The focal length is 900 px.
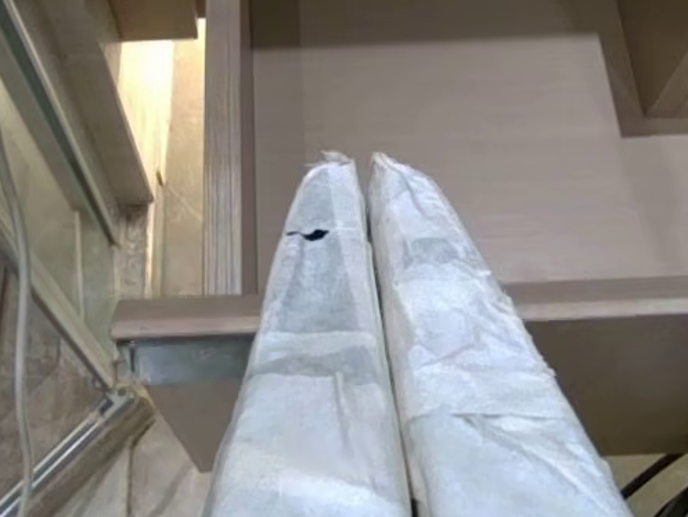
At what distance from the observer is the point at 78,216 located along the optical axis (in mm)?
617

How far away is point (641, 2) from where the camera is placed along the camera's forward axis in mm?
542

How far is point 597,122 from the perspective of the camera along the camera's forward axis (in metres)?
0.547

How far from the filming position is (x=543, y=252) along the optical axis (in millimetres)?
512

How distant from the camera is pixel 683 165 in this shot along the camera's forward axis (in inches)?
21.20

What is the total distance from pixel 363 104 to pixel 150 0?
167mm

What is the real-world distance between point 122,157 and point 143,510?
26.6cm

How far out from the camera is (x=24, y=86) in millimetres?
510

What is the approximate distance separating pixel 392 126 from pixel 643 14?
16.4cm

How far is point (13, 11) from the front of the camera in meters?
0.469

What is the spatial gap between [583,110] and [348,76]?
0.475 ft

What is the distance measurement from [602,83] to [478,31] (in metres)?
0.084

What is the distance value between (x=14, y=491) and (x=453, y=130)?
0.406 meters

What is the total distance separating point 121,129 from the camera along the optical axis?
0.635m

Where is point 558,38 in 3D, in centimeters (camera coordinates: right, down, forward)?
(13.4, -13.9, 57.1)

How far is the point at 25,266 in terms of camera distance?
45.3 centimetres

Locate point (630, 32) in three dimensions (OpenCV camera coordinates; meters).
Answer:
(0.175, -0.140, 0.561)

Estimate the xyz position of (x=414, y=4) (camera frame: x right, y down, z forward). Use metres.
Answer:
(0.044, -0.164, 0.578)
